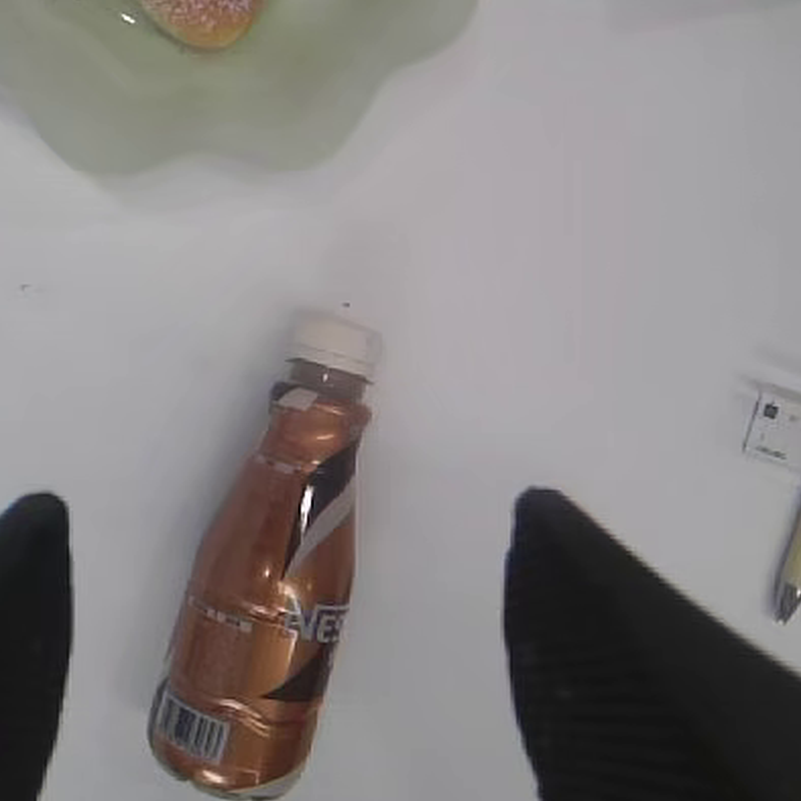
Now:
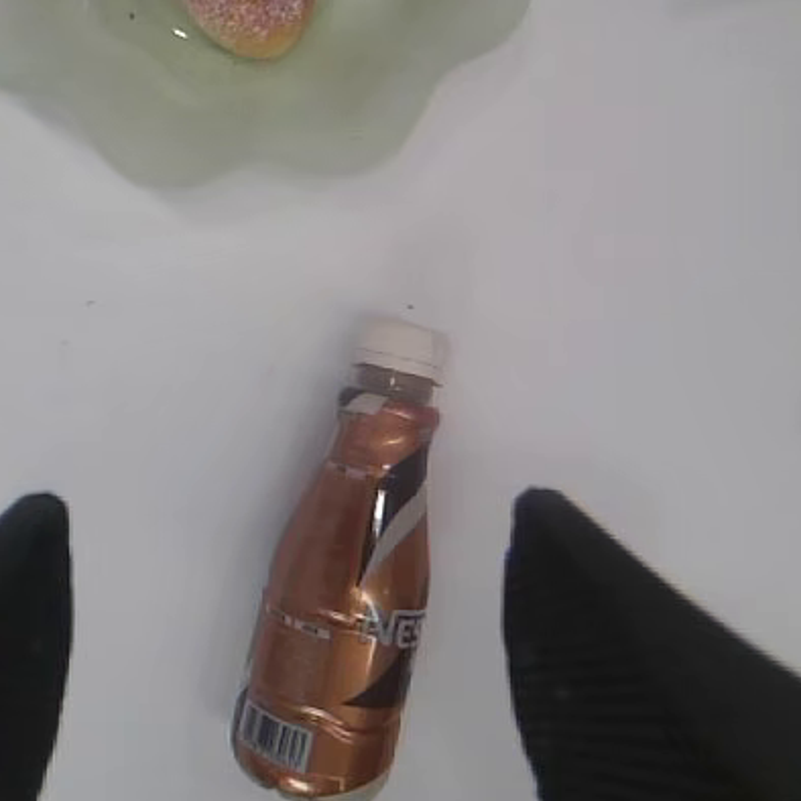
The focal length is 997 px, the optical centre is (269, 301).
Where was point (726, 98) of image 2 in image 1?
[661, 114]
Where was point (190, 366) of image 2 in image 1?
[123, 355]
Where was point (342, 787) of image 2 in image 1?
[257, 780]
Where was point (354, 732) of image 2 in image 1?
[271, 725]
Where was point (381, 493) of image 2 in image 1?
[308, 488]
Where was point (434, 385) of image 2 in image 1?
[366, 382]
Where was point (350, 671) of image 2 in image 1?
[270, 665]
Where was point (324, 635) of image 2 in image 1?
[246, 628]
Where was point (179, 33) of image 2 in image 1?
[127, 18]
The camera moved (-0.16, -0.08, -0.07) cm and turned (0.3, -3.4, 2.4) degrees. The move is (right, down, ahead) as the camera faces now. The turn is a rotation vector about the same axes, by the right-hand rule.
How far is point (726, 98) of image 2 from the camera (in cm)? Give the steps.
In image 1: (661, 114)
Lens distortion: small
Without the rotation = (661, 114) rotated by (-0.3, 3.4, -2.4) degrees = (722, 97)
Shift in x = 722 - 726 = -4 px, too small to triangulate
Estimated depth ≈ 39.5 cm
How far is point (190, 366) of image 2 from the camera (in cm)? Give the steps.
In image 1: (123, 355)
Lens distortion: small
Without the rotation = (123, 355) rotated by (-0.3, 3.4, -2.4) degrees = (185, 365)
Shift in x = 185 - 190 = -5 px, too small to triangulate
Estimated depth ≈ 39.3 cm
